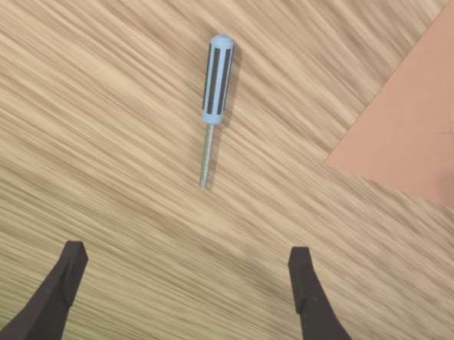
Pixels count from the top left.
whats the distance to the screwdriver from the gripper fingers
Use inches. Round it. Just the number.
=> 4
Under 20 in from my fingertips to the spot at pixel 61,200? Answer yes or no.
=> yes
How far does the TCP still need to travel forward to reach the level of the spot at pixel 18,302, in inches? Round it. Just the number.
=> 5
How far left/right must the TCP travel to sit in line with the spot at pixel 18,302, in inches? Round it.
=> left: 8
